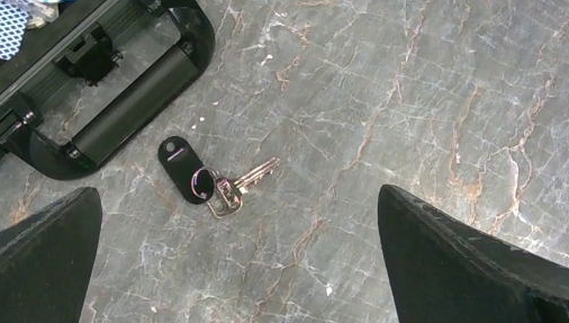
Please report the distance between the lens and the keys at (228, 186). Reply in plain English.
Roughly 30.5 centimeters.

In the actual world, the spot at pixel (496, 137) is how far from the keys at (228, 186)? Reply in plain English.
Looks like 17.0 centimeters.

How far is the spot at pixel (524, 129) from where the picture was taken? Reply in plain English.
That's 31.6 centimeters.

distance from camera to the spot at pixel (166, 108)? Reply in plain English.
Depth: 31.3 centimeters.

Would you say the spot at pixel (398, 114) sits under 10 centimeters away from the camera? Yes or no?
no

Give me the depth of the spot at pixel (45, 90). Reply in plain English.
Somewhere near 26.9 centimeters.

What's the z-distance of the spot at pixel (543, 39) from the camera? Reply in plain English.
Roughly 32.5 centimeters.

